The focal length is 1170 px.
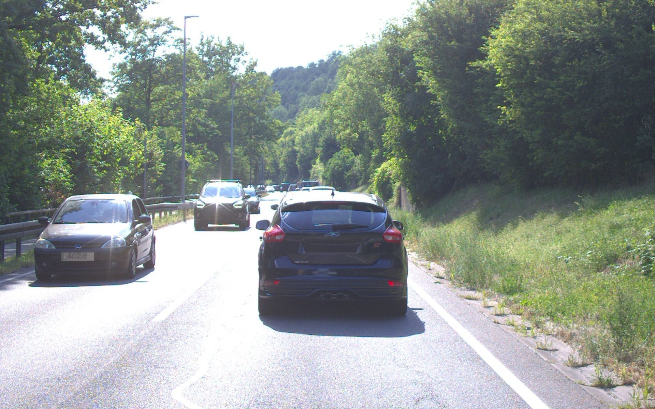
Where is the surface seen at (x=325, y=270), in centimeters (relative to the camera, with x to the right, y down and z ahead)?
(0, 78, 1299)

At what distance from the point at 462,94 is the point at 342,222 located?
78.6 ft

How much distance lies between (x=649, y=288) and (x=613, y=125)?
43.9 ft

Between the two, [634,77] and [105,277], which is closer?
[105,277]

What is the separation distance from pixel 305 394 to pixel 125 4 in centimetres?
3210

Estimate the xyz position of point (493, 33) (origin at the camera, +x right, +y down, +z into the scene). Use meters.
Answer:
(4.92, -4.85, 34.16)

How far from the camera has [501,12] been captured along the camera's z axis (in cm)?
3618

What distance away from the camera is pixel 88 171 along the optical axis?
1881 inches

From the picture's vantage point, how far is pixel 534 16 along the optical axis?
2857cm

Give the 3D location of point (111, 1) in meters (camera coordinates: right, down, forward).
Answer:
(-6.66, -6.17, 36.45)

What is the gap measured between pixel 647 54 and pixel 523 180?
35.2ft

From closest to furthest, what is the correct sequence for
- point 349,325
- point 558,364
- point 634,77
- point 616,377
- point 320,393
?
point 320,393, point 616,377, point 558,364, point 349,325, point 634,77

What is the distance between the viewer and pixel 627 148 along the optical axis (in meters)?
27.4

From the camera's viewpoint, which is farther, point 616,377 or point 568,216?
point 568,216

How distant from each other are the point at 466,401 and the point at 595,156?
20.5 metres

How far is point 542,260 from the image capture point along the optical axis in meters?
19.6

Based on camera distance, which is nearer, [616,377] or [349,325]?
[616,377]

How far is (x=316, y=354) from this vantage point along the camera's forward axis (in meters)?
10.5

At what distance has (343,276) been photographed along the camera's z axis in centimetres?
1304

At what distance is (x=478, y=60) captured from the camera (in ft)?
114

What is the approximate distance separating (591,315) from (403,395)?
4.94m

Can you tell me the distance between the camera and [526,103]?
29705mm

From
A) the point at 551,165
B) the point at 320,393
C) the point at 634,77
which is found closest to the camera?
the point at 320,393
